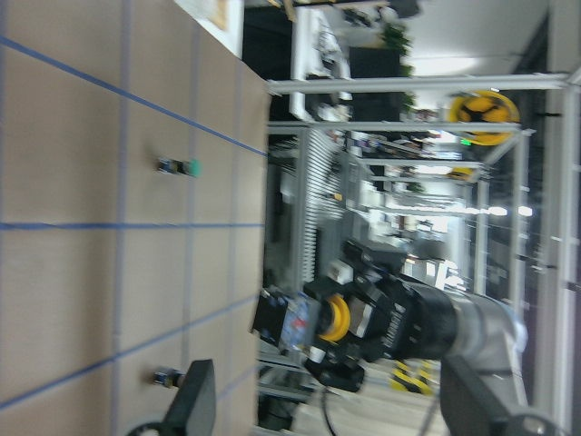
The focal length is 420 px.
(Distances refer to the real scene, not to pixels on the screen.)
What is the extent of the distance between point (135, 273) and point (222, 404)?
533 millimetres

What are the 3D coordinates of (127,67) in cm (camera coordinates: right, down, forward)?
(-28.4, -26.1, 72.2)

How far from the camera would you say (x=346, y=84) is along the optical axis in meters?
1.255

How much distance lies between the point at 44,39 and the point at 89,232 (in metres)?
0.283

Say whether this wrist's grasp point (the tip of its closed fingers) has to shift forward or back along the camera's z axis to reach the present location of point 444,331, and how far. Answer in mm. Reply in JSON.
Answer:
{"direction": "forward", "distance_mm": 253}

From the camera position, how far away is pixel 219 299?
1.064 metres

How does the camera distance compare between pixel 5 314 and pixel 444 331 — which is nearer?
pixel 444 331

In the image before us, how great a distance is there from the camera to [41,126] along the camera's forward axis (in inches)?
22.76

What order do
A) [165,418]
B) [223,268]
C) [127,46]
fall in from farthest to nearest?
[223,268] → [127,46] → [165,418]

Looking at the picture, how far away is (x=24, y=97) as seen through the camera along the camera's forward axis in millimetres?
554

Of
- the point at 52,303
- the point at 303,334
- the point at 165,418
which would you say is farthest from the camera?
the point at 52,303

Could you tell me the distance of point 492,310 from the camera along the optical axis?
46.3 cm

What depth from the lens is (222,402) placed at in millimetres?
1122

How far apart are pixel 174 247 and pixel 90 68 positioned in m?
0.379

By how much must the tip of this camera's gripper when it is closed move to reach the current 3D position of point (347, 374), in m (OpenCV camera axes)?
(0.040, 0.093, 0.249)

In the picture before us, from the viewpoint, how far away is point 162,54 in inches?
31.67

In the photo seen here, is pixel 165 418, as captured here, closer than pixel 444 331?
Yes

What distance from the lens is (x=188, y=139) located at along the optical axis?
0.905 metres

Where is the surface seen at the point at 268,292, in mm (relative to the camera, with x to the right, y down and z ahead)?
(-22, 64, 371)

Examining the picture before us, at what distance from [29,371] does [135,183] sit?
0.339 meters

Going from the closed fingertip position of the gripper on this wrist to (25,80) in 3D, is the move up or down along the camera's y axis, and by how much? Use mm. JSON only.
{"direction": "up", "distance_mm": 241}

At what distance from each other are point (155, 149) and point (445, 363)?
757 mm

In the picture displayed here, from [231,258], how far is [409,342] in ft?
2.519

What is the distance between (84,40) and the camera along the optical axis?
634 millimetres

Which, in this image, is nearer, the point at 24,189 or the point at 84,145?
the point at 24,189

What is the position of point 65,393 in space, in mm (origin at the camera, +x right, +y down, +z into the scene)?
(-350, 268, 646)

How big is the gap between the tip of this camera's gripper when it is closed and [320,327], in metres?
0.214
